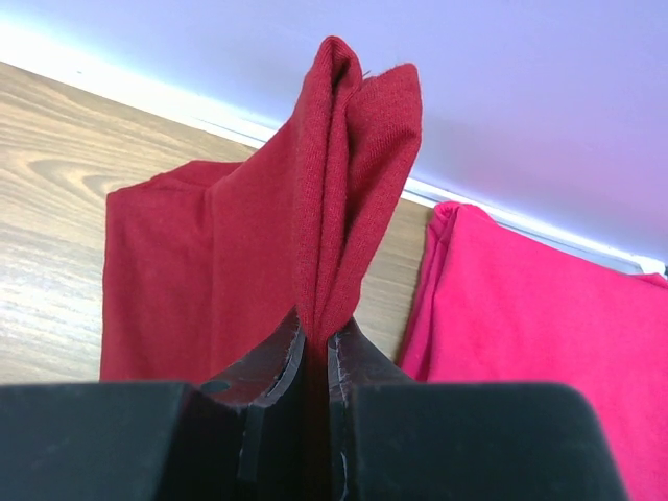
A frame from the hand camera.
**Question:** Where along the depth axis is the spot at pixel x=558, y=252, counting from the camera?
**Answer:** Around 32.3 cm.

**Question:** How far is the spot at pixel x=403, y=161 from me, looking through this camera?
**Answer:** Around 11.8 cm.

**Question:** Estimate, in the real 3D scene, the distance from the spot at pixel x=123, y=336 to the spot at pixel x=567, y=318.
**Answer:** Around 31.0 cm.

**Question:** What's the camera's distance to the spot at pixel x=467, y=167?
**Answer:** Around 30.0 cm.

